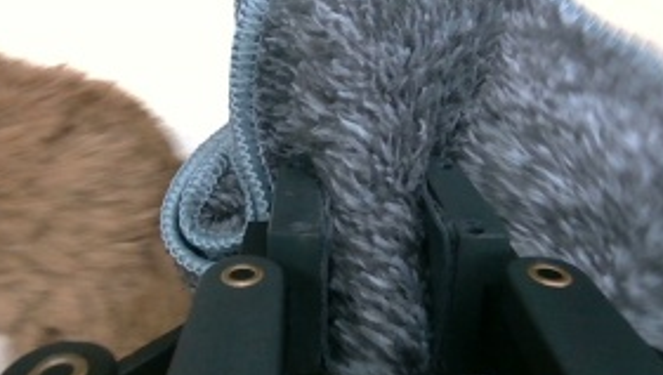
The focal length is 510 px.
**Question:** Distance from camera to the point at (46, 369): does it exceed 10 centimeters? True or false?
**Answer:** False.

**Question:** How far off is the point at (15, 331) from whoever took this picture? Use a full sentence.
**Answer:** From where the picture was taken, the point at (15, 331) is about 11.0 centimeters away.

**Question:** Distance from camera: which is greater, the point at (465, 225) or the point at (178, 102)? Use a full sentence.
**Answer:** Comparing how far the point at (465, 225) and the point at (178, 102) are from the camera, the farther is the point at (178, 102).

